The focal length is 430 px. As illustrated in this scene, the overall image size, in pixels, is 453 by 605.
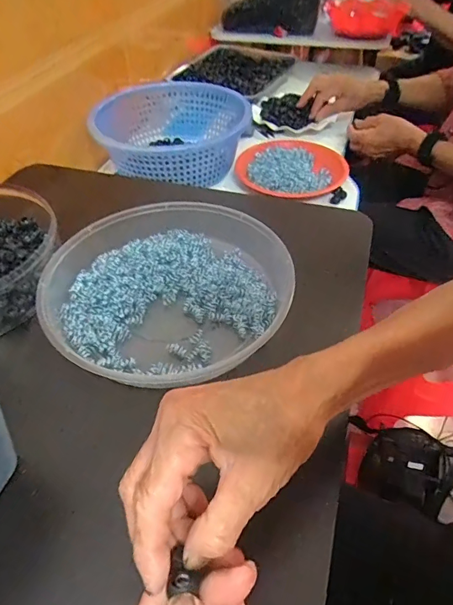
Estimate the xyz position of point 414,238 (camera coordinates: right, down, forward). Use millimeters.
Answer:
(358, -122, 815)

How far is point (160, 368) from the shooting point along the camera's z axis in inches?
14.02

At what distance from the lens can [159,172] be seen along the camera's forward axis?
0.709 metres

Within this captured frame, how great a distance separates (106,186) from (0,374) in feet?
0.939

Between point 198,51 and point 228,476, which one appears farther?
point 198,51

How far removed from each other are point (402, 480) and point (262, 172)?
62.5 cm

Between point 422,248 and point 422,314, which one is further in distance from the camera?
point 422,248

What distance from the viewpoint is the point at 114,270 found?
1.449ft

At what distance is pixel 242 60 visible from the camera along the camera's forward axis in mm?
1223

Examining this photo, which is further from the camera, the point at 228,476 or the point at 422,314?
the point at 422,314

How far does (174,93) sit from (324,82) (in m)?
0.361

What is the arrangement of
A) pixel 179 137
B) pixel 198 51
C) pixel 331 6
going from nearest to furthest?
pixel 179 137
pixel 331 6
pixel 198 51

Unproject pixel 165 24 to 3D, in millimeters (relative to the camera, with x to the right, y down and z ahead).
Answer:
(-197, -895, 1374)

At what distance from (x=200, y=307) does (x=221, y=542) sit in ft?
0.760

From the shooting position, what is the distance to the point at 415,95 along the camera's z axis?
94.4cm

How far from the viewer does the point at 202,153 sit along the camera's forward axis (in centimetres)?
69.2

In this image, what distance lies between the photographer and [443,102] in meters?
1.000

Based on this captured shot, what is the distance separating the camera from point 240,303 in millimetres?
406

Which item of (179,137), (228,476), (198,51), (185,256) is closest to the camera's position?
(228,476)

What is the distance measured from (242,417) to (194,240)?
0.993 ft

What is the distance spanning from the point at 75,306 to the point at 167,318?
0.297 feet

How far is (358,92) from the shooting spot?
93.7 centimetres

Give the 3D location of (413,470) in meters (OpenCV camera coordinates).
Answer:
(0.353, 0.317, 0.807)
